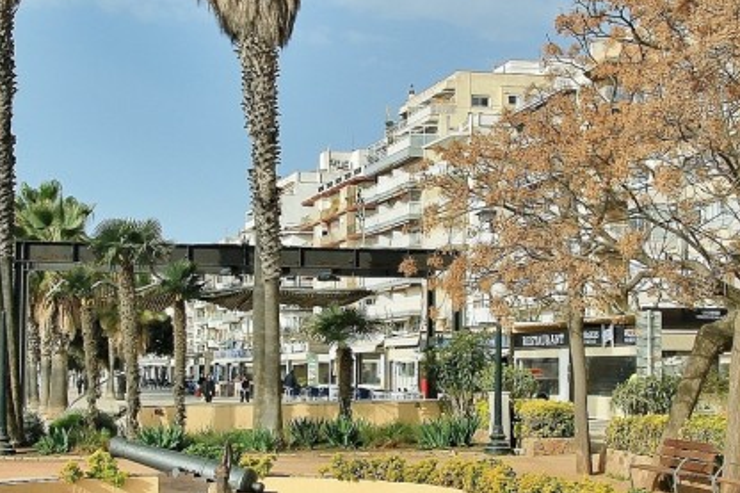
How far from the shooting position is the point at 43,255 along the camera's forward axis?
96.4 feet

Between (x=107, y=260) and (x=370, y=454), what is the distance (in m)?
13.2

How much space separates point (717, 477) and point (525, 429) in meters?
12.8

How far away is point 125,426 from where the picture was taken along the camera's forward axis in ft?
95.7

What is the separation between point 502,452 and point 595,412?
1252cm

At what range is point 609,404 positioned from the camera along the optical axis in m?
34.5

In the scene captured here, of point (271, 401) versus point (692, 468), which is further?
point (271, 401)

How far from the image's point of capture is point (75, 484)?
1993cm

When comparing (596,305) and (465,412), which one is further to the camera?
(465,412)

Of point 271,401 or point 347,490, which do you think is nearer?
point 347,490

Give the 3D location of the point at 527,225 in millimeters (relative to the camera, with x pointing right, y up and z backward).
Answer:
(2516, 340, -21468)

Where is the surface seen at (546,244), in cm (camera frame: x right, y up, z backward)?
(281, 3, -2131)

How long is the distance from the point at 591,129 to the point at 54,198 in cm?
3985

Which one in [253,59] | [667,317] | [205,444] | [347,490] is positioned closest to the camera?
[347,490]

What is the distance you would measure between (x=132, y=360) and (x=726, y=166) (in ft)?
62.6

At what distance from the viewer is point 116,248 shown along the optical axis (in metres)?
34.3

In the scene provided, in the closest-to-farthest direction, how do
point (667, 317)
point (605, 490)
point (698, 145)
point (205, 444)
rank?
point (605, 490), point (698, 145), point (205, 444), point (667, 317)

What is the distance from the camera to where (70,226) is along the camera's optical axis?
53.8 metres

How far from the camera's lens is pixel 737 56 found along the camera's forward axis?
1551 cm

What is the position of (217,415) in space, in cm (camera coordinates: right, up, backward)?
(-369, -410, -3245)

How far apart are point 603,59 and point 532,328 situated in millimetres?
30963

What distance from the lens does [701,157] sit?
1753 centimetres

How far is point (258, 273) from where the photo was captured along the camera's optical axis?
91.9 feet
